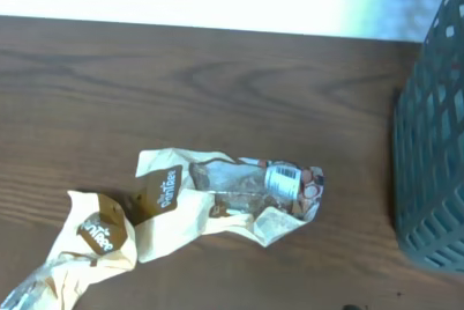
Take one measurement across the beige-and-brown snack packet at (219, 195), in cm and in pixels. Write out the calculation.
Actual size ~ 22.5 cm
Endpoints: (130, 208), (322, 182)
Apparent size = sqrt((322 - 130)**2 + (208 - 182)**2) = 194 px
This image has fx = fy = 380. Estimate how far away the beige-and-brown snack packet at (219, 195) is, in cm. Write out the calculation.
Depth = focal length * actual size / apparent size = 380 * 22.5 / 194 = 44.1 cm
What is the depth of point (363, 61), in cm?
53.0
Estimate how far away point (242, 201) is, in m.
0.411
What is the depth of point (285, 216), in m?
0.376
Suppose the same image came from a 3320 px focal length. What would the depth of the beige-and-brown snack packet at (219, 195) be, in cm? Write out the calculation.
Depth = focal length * actual size / apparent size = 3320 * 22.5 / 194 = 385.1 cm
